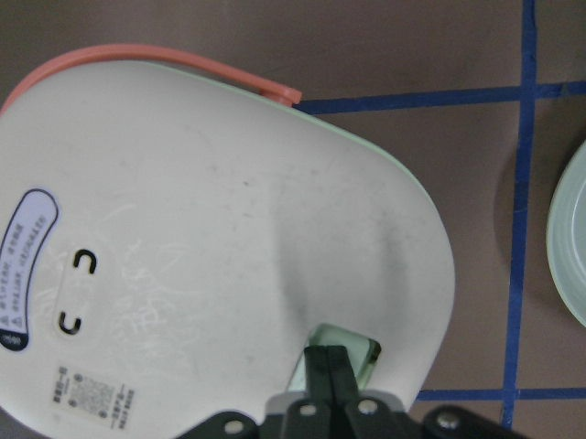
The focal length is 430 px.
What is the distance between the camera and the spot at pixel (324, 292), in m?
~0.146 metres
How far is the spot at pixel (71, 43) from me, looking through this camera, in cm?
~31.4 centimetres
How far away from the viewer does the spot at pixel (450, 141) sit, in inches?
~12.1 inches
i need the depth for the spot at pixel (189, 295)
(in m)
~0.148 metres
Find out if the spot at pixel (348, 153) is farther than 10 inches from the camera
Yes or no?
No
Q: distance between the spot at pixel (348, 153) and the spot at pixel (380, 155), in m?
~0.013 metres
